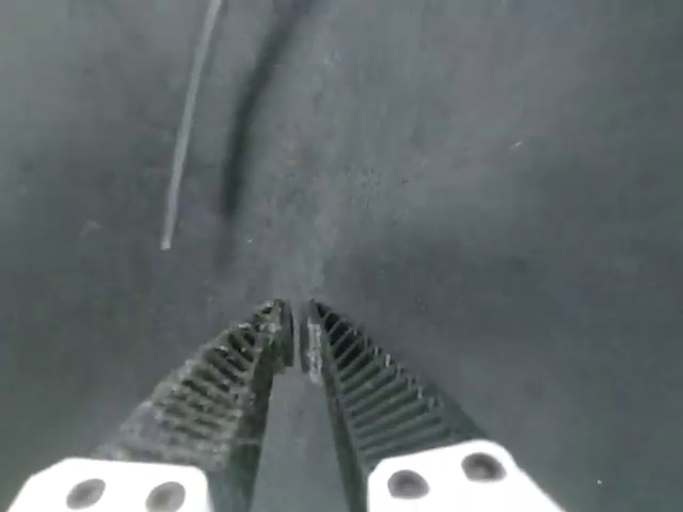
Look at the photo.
i need the depth for point [173, 205] 5.8 inches
the depth at point [654, 261]? 5.6 inches
I need the actual distance from point [186, 62] to point [173, 205], not the on-screen one. 1.6 inches
Find the depth of point [186, 62]. 5.6 inches
Depth estimate for point [517, 22], please. 5.3 inches
How distant is point [517, 22] from point [654, 261]? 3.1 inches
What depth does the camera see point [524, 178] at? 5.5 inches
